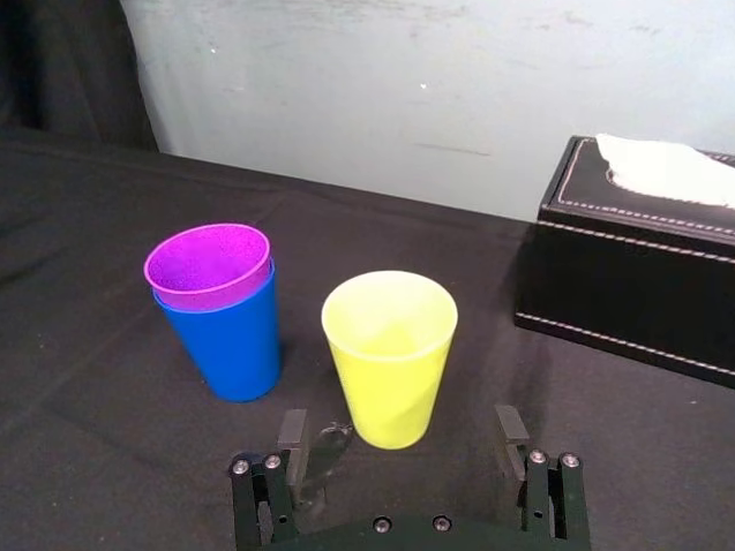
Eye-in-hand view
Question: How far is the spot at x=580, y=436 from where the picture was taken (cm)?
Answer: About 24.9 cm.

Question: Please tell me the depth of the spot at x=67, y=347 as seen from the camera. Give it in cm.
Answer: About 32.1 cm.

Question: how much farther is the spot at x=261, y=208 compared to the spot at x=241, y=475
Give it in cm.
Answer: About 32.9 cm.

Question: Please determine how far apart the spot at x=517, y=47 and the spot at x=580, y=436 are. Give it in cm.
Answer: About 51.4 cm.

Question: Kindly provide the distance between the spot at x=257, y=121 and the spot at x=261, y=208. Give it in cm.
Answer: About 44.4 cm.

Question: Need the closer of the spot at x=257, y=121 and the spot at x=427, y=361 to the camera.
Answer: The spot at x=427, y=361.

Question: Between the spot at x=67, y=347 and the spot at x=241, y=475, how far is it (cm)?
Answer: About 24.5 cm.

